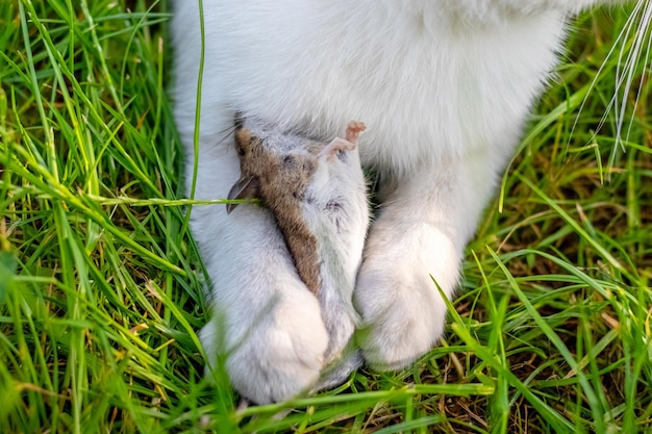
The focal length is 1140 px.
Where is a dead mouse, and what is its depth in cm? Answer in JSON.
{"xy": [310, 210], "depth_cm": 37.2}
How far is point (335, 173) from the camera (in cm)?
37.9
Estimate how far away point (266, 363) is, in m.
0.352
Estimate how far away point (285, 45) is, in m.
0.380
